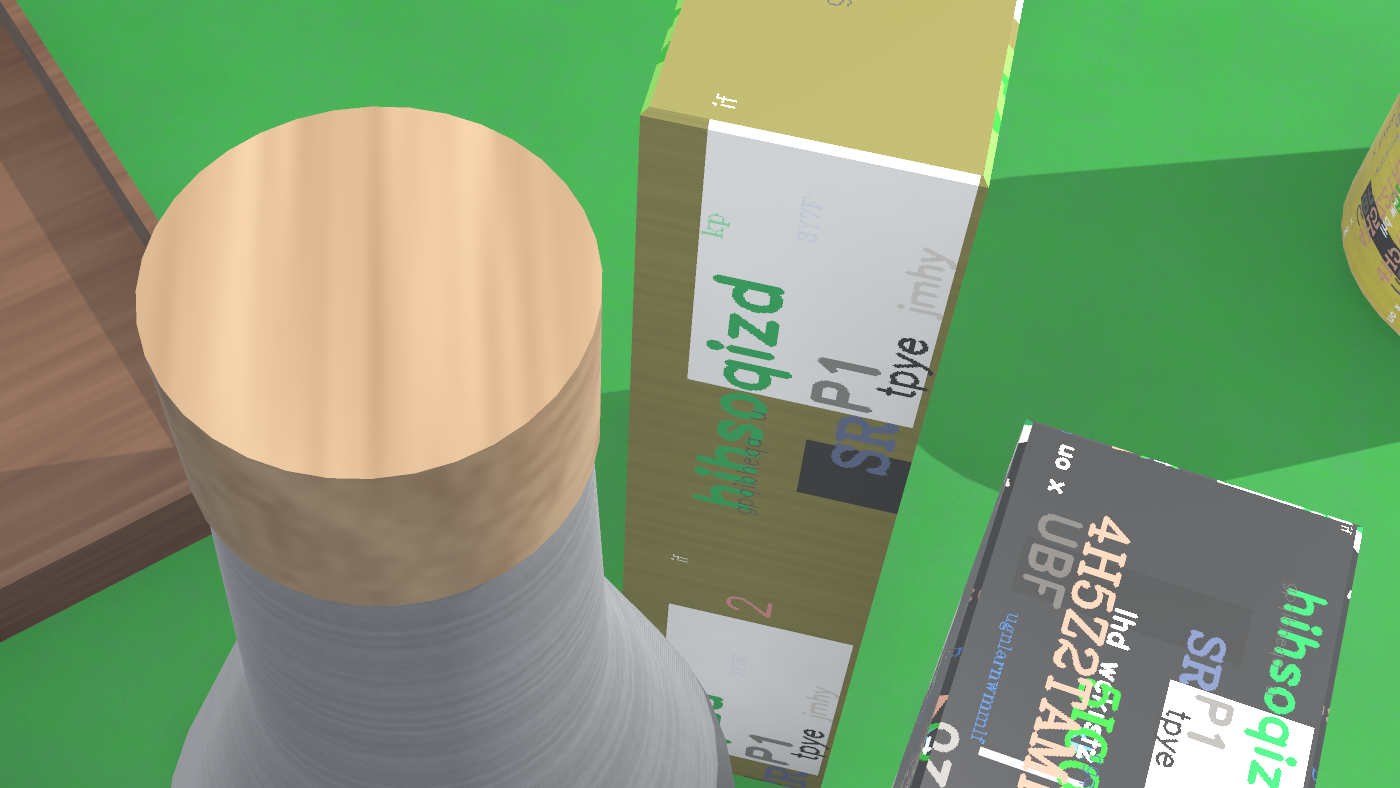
Tell me the distance between the camera and the surface at (x=828, y=681). A rough figure will do.
About 308 mm
In this image, which is closer: the surface at (x=22, y=593) or the surface at (x=255, y=163)?
The surface at (x=255, y=163)
Say the depth of the surface at (x=1336, y=315). A rough figure will do.
About 416 mm
Distance of the surface at (x=679, y=422) from the lens? A rough figure will do.
About 254 mm
